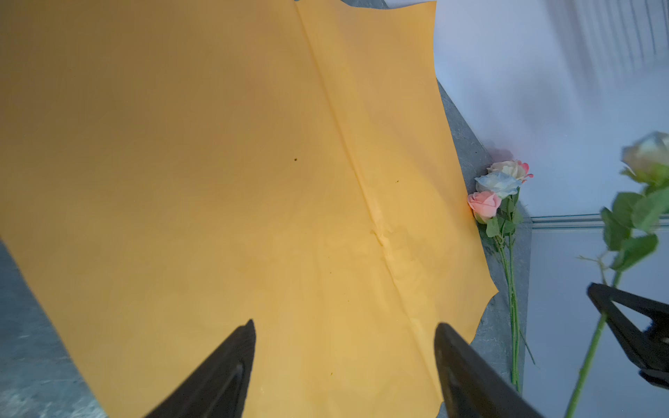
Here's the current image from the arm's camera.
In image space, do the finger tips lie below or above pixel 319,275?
below
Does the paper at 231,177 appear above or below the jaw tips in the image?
above
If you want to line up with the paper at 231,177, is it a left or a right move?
left
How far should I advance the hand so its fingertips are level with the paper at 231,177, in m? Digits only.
0.147
